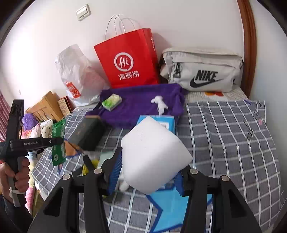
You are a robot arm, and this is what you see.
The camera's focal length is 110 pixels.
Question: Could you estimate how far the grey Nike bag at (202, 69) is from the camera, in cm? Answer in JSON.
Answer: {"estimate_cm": 33.4}

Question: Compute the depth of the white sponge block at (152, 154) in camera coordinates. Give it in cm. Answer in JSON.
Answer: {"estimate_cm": 7.7}

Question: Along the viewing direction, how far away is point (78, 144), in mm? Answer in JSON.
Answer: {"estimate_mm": 264}

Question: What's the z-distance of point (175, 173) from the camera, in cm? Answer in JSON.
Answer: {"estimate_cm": 7.6}

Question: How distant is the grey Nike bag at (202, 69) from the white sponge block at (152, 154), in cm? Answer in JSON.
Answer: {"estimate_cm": 39.3}

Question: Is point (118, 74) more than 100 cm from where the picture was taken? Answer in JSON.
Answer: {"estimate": false}

